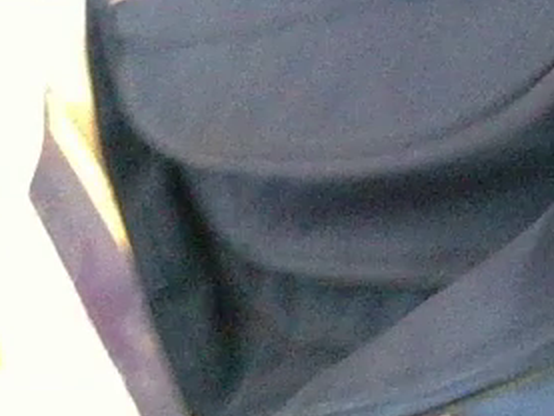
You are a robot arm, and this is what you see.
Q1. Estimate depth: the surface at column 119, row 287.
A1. ~17.9 inches

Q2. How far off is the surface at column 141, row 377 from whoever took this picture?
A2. ~18.1 inches

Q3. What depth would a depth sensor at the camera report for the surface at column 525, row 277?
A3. ~4.6 inches

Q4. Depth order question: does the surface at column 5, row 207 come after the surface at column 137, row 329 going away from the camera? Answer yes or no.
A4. Yes

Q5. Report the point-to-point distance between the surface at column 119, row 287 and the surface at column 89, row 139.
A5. ~3.3 inches

